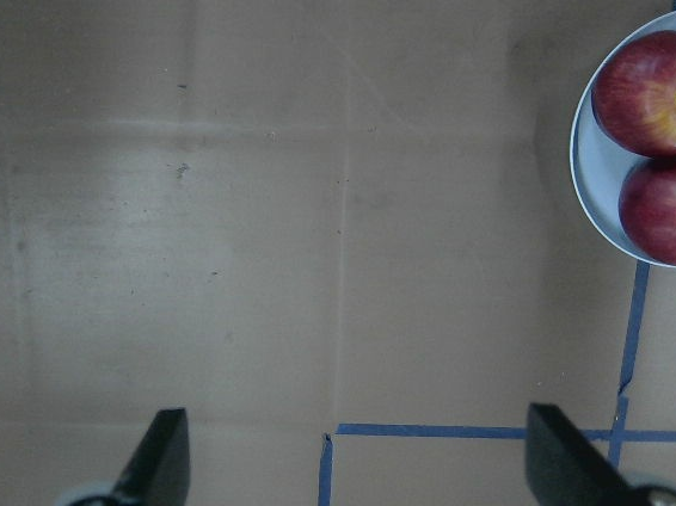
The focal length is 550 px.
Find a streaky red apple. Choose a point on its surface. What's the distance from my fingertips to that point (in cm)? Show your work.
Where the fingertips would meet: pixel (354, 421), depth ≈ 16.0 cm
Streaky red apple: pixel (643, 85), depth ≈ 32.7 cm
Ahead = object depth − fingertip depth = 32.7 − 16.0 = 16.7 cm
Right of the fingertips ≈ 18.4 cm
Down from the fingertips ≈ -13.9 cm
Straight-line distance = √(ahead² + right² + down²) = √(16.7² + 18.4² + (-13.9)²) = 28.5 cm
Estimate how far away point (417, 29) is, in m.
0.39
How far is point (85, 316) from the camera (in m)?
0.43
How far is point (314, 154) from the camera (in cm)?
40.2
